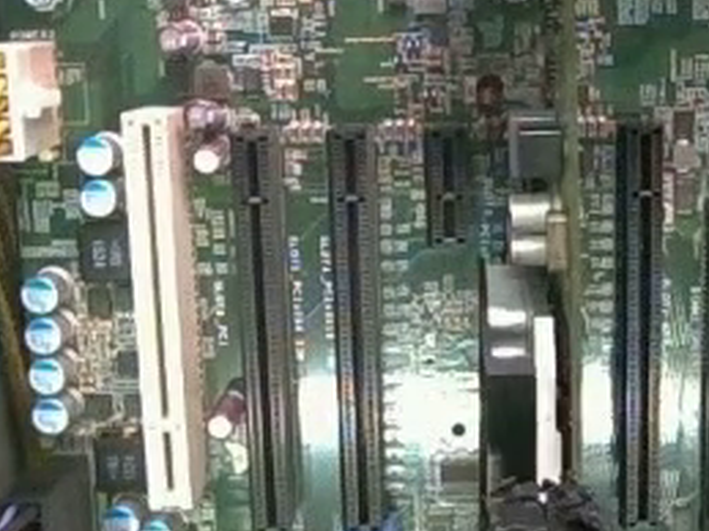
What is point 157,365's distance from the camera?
0.235 m

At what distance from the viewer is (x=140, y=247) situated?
23.0cm

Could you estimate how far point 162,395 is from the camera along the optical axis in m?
0.237

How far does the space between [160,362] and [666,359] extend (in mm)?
110

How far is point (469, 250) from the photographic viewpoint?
0.772 ft

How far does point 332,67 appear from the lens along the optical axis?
9.05 inches

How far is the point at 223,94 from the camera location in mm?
233

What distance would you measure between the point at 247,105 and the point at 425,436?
0.083 metres

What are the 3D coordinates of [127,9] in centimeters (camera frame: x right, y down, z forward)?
(-4.7, -5.4, 23.2)

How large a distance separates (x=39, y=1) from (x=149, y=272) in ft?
0.201

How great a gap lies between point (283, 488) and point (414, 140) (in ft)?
0.277

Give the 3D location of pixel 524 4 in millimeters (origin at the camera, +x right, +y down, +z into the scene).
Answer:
(36, -55, 222)

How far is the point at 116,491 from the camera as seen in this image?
9.98 inches

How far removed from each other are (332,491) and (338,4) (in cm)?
10.9

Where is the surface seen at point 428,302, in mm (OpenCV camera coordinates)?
(17, 8, 239)

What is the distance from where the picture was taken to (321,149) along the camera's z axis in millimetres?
235

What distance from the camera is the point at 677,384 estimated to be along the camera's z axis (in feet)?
0.774
